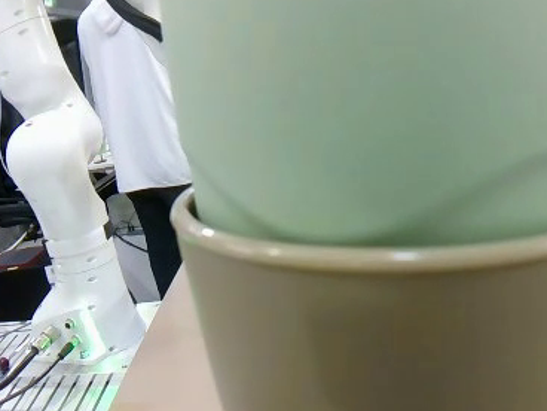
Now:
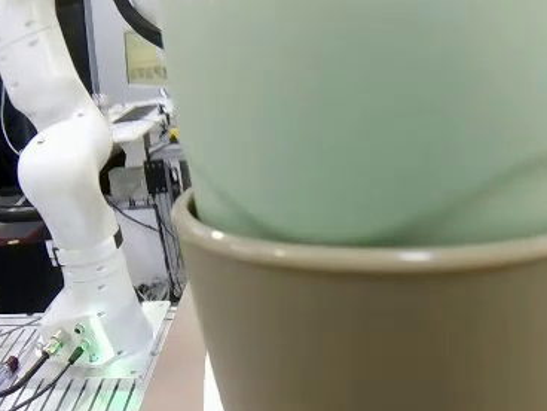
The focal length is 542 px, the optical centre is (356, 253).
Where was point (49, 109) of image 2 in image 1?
[38, 98]
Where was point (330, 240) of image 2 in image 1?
moved
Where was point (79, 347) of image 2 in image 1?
[69, 343]
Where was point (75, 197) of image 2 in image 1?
[63, 181]
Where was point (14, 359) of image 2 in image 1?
[4, 360]
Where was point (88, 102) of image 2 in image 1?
[77, 93]
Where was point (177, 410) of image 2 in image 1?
[159, 379]
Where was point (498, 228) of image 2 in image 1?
moved
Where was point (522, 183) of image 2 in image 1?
moved
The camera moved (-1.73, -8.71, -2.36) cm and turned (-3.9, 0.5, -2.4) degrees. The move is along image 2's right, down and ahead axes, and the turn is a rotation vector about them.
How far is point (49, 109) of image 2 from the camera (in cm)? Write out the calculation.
In image 1: (38, 98)
Lens distortion: too large to triangulate
Depth ≈ 68.5 cm
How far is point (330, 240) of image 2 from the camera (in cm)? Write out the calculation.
In image 1: it moved, so can't triangulate
Depth ≈ 6.7 cm
